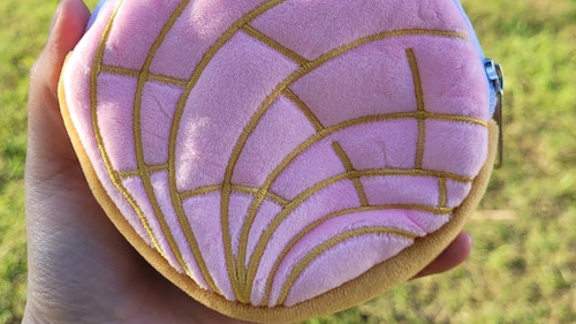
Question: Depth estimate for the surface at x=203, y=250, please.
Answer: 26.8 centimeters

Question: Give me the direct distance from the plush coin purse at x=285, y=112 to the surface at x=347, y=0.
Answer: 3.7 centimeters

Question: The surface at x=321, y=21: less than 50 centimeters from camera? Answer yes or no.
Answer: Yes

